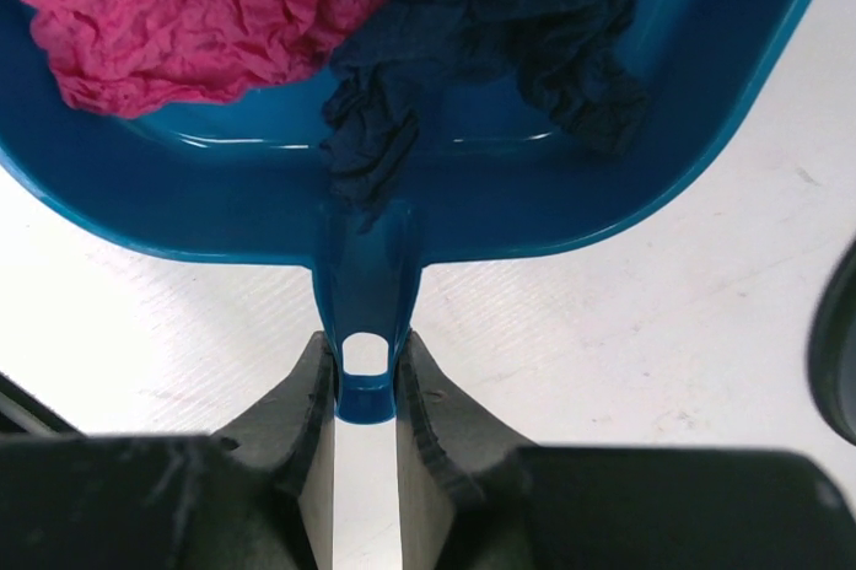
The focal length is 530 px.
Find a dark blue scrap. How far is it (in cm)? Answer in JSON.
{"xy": [466, 32], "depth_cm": 9.0}
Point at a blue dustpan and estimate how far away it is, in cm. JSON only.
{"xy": [194, 183], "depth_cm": 11.1}
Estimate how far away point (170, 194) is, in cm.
10.7
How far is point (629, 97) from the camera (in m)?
0.102
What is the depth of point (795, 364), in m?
0.265
